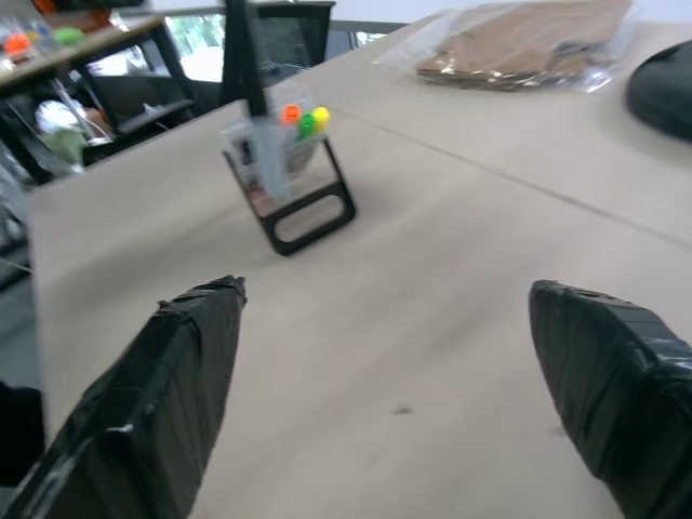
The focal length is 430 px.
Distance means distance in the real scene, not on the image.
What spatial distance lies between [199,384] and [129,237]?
38.8 cm

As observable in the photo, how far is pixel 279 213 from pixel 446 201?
13.0cm

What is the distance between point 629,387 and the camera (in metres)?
0.06

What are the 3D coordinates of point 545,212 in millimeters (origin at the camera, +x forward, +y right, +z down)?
(297, 144, -33)

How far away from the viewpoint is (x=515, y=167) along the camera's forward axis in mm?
349

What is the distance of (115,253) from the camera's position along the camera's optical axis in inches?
15.53

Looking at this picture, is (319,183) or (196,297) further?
(319,183)

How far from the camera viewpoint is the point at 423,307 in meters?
0.26

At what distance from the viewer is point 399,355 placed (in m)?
0.23

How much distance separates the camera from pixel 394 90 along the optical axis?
1.774 feet

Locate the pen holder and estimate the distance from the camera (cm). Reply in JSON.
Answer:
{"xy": [283, 164], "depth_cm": 29.2}

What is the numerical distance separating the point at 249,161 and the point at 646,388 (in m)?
0.28

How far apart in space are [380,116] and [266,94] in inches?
10.35

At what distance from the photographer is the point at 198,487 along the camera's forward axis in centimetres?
7.1

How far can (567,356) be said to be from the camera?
83 millimetres

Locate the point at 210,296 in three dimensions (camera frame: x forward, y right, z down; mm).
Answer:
(85, -26, 7)

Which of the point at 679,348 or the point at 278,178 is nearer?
the point at 679,348
